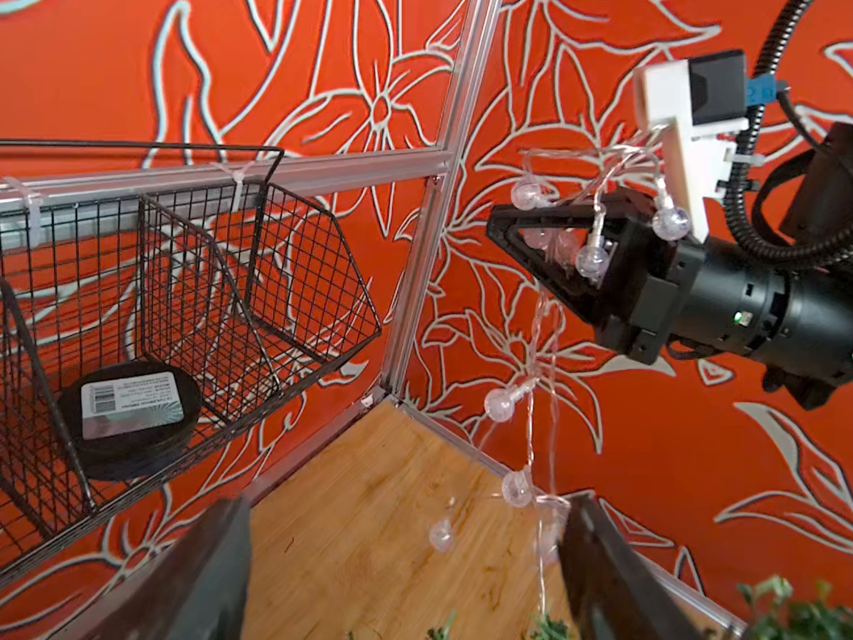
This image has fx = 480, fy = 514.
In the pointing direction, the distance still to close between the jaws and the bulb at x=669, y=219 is 17.2 centimeters.
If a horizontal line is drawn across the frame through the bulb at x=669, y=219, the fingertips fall below it.
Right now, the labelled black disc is 25.1 centimeters from the gripper tips.
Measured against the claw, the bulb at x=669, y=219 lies right.
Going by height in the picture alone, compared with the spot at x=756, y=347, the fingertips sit lower.
